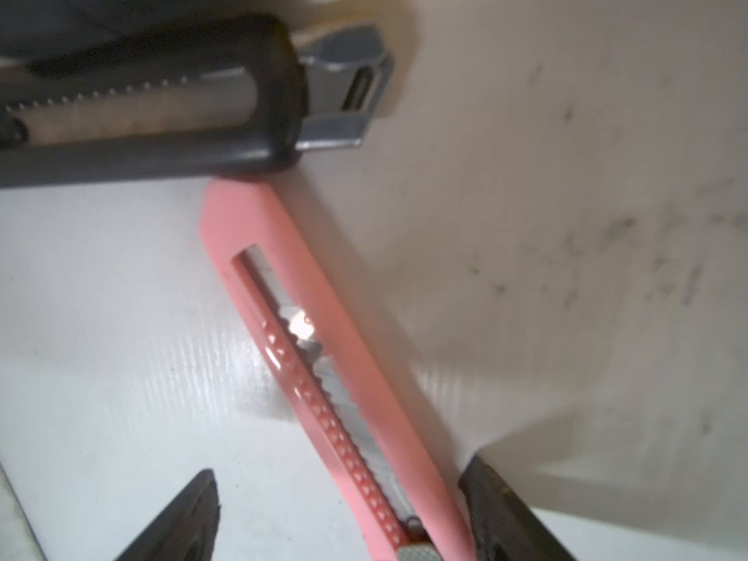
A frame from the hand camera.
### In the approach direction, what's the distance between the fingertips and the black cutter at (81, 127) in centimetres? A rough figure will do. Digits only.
3

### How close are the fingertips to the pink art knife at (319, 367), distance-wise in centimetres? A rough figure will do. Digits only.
3

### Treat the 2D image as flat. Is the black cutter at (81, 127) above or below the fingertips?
above

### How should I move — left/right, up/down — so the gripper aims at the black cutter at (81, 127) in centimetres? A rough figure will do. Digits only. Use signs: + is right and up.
-6, 9

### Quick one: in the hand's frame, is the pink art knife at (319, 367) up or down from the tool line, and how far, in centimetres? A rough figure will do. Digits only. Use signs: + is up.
3

